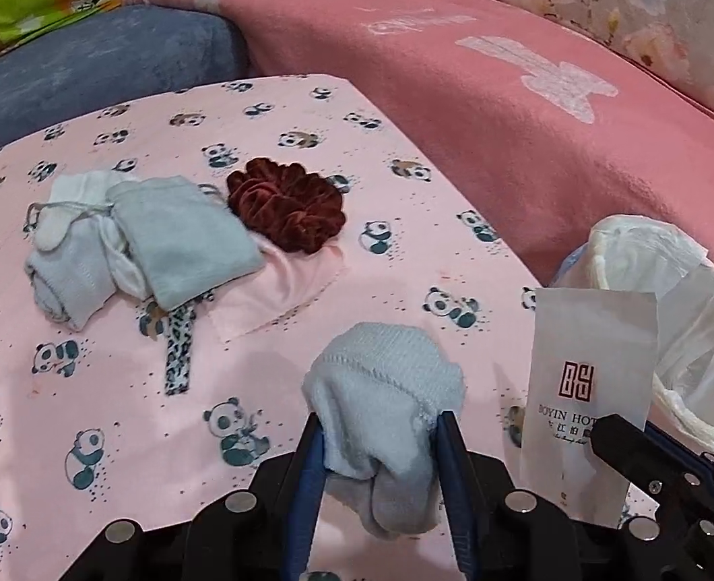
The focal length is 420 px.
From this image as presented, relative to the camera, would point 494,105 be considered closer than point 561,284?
No

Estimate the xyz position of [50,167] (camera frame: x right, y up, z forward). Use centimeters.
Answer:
(-27.5, 11.4, 28.5)

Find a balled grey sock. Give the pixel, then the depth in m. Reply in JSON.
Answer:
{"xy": [384, 383], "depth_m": 0.106}

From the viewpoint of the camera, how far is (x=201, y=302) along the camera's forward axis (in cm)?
22.6

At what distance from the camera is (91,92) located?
458 millimetres

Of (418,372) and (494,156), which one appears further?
(494,156)

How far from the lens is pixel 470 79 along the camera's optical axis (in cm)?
42.1

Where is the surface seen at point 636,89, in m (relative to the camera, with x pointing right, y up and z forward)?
(0.498, 0.381, 0.566)

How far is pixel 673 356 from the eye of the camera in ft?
1.234

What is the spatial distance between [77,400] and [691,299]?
54.7cm

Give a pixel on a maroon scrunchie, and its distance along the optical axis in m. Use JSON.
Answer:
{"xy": [287, 204], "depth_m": 0.242}

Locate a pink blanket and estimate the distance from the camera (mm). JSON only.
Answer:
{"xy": [509, 100], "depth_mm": 407}

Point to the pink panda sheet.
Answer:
[4, 416]

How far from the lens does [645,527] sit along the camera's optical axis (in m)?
0.055

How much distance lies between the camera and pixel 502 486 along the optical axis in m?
0.080

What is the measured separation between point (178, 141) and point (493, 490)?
35.0 centimetres

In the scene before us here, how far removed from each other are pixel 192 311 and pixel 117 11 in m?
0.875

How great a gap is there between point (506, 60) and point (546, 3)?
1.968 feet

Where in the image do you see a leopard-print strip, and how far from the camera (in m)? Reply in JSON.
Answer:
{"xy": [179, 349], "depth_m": 0.202}

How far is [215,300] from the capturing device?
22.6cm

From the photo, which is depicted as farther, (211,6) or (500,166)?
(211,6)

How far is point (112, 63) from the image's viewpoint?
0.481m
